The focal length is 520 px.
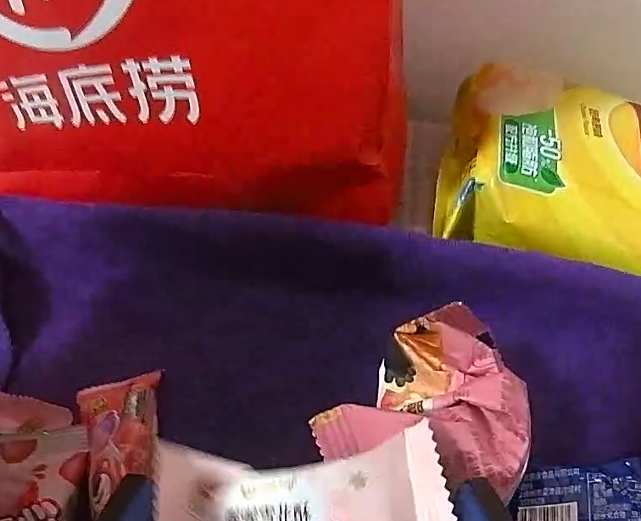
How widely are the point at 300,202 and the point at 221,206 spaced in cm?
3.3

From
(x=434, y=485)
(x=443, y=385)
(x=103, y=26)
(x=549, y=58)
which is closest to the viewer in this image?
(x=434, y=485)

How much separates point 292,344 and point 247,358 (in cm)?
1.8

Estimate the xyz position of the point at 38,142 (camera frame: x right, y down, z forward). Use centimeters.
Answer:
(-12.2, -5.6, 20.3)

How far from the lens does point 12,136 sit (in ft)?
0.664

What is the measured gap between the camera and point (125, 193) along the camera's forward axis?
216 millimetres

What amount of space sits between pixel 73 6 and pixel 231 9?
0.186 feet

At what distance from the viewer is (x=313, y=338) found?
0.654 feet

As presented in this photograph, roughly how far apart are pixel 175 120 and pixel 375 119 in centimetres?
7.1

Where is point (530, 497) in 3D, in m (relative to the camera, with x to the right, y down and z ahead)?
(0.069, 0.073, 0.145)

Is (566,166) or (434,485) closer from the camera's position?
(434,485)

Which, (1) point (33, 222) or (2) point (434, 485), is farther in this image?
(1) point (33, 222)

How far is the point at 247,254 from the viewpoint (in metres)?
0.208

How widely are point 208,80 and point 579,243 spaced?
5.90 inches

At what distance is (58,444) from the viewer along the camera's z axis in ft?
0.517

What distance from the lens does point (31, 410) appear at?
6.40 inches

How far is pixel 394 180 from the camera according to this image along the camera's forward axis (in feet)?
0.683

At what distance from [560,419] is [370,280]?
0.089 metres

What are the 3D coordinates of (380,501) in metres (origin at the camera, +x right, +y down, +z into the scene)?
(0.013, 0.052, 0.105)

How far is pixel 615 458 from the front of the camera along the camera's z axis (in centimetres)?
15.0

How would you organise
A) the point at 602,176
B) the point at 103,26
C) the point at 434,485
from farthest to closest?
the point at 602,176 → the point at 103,26 → the point at 434,485

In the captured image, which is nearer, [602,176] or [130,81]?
[130,81]

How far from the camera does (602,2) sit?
0.731 feet
